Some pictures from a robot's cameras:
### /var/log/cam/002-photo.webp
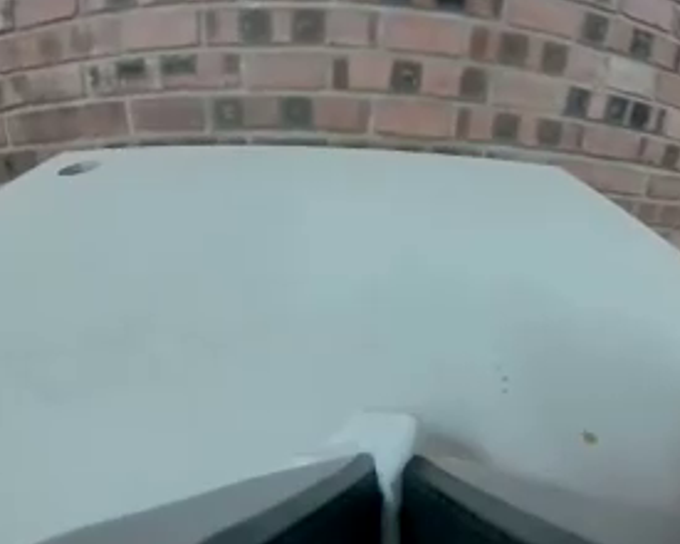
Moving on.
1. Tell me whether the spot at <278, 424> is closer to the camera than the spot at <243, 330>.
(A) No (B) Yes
(B) Yes
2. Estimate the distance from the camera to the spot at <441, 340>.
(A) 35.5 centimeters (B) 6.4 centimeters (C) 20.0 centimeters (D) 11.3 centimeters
(C) 20.0 centimeters
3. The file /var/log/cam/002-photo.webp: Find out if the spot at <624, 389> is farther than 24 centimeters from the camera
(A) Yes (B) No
(B) No
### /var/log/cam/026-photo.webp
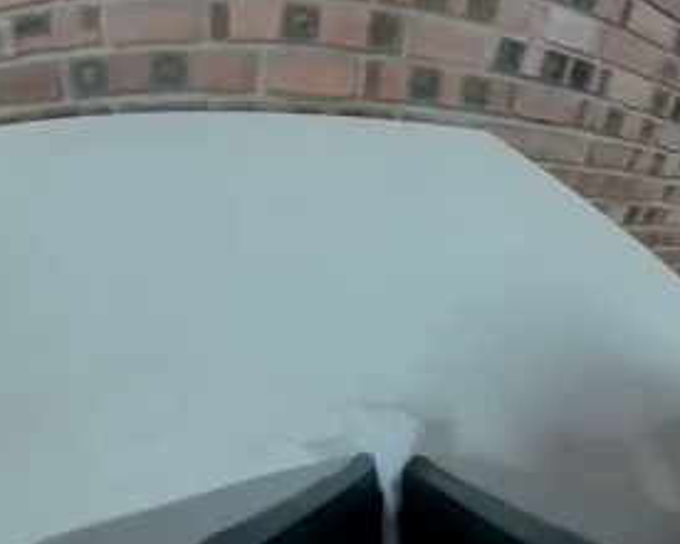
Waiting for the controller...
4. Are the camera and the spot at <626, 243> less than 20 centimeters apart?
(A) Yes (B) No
(B) No
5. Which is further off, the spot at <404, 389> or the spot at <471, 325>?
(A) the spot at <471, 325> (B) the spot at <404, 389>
(A) the spot at <471, 325>
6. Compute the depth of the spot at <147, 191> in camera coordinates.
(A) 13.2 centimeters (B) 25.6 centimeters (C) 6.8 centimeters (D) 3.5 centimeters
(B) 25.6 centimeters
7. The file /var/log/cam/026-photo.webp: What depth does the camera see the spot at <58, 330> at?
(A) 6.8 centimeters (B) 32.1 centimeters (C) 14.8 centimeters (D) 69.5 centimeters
(C) 14.8 centimeters
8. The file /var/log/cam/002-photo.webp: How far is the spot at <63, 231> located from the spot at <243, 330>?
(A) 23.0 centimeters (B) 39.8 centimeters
(A) 23.0 centimeters
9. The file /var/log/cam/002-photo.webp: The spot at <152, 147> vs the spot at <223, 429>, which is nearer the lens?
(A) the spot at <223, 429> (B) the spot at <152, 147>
(A) the spot at <223, 429>
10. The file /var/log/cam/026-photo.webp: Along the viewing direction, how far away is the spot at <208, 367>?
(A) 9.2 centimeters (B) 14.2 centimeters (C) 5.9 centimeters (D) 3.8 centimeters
(B) 14.2 centimeters
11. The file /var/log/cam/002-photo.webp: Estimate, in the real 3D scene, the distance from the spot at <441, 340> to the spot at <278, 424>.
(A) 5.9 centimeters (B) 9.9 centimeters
(B) 9.9 centimeters
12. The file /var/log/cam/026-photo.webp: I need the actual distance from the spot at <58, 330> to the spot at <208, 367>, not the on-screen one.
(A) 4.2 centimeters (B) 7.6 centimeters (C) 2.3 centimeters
(B) 7.6 centimeters
